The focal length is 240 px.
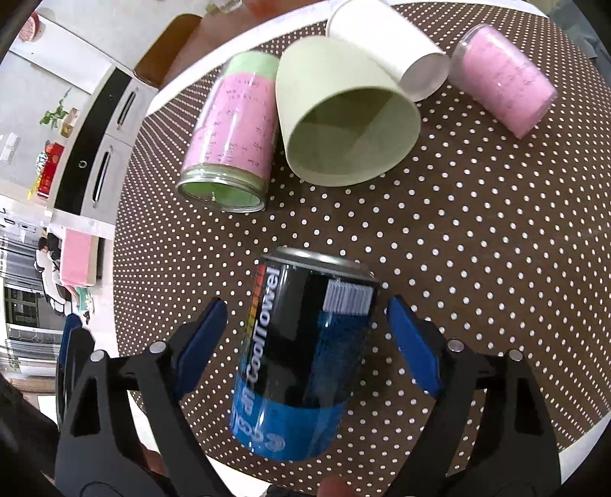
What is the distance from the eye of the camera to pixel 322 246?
0.535ft

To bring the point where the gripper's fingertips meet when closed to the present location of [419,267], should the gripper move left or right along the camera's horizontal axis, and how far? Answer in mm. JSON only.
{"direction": "right", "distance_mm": 69}

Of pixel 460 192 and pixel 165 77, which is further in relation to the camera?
pixel 165 77

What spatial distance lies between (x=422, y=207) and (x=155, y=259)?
0.283 m

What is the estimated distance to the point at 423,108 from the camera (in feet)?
0.493

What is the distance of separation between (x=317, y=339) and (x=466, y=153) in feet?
0.505

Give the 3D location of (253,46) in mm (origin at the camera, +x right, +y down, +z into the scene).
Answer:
(-81, -286, 265)

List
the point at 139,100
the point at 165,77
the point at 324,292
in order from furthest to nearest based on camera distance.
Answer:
the point at 139,100 > the point at 165,77 > the point at 324,292

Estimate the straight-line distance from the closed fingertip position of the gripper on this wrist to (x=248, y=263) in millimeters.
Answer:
76

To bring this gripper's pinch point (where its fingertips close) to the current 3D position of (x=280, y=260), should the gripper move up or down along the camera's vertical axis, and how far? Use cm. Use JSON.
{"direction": "up", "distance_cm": 2.6}

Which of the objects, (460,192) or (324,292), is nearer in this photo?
(324,292)

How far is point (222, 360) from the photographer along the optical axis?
0.179 metres

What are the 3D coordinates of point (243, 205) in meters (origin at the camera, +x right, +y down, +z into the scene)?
(-0.048, -0.023, 0.174)

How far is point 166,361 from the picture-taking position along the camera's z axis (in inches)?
2.52

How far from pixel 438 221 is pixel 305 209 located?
0.309ft

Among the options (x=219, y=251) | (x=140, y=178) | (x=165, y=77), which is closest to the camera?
(x=219, y=251)

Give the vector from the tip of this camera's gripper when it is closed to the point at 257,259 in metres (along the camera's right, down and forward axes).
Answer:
(-0.040, -0.018, 0.054)

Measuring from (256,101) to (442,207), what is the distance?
0.465 feet

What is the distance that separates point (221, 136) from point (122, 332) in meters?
0.343

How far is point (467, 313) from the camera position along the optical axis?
0.116 metres

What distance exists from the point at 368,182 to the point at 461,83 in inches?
4.60

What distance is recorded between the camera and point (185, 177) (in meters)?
0.137

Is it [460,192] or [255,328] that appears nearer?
[255,328]

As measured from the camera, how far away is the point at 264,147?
14.0cm

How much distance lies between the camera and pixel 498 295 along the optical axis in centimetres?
10.9

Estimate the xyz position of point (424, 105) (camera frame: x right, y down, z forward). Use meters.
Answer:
(0.094, -0.104, 0.151)

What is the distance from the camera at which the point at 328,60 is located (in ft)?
0.330
